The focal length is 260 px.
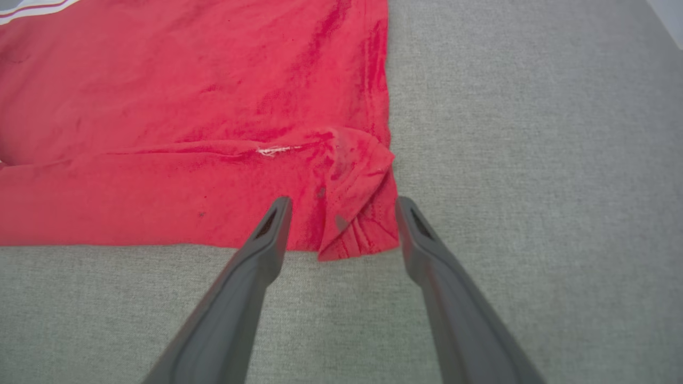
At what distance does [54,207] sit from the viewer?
0.562 feet

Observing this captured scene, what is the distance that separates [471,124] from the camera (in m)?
0.17

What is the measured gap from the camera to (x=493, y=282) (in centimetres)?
14.4

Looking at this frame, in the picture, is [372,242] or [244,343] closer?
[244,343]

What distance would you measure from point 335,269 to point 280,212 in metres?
0.07

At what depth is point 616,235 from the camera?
0.15m

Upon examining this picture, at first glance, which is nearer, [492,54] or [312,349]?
[312,349]

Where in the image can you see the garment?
(160, 106)

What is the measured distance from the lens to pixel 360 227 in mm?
150

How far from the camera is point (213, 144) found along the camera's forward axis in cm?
16.9

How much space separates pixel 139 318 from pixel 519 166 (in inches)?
9.91

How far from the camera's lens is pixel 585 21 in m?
0.21

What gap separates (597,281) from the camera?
5.53 inches

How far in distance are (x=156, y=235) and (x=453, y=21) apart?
0.894 feet

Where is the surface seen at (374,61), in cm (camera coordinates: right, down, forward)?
(2.5, -9.1, 18.5)

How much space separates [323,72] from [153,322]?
196 mm

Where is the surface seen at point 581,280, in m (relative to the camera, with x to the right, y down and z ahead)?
(0.137, 0.052, 0.141)

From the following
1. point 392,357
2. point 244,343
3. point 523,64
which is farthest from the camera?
point 523,64
